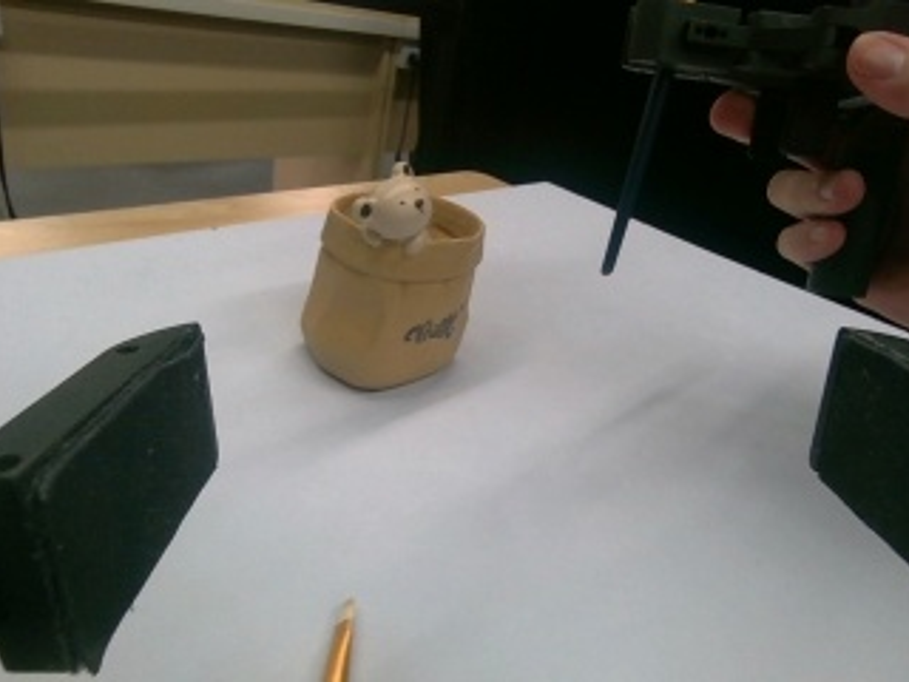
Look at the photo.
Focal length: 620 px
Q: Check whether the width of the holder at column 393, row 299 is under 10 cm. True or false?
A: True
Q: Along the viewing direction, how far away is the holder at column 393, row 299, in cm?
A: 27.5 cm
